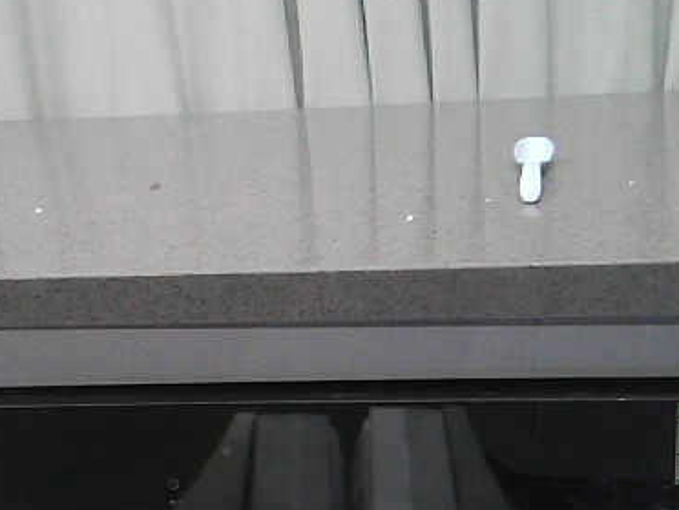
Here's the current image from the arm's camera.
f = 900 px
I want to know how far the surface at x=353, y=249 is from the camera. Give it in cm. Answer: 65.1 cm
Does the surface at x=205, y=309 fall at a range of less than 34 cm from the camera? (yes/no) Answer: no
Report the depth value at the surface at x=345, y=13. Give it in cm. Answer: 118.2 cm
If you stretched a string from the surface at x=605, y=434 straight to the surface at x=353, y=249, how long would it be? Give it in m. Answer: 0.218 m
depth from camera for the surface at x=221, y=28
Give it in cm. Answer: 123.2 cm
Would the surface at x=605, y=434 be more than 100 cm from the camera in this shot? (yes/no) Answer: no
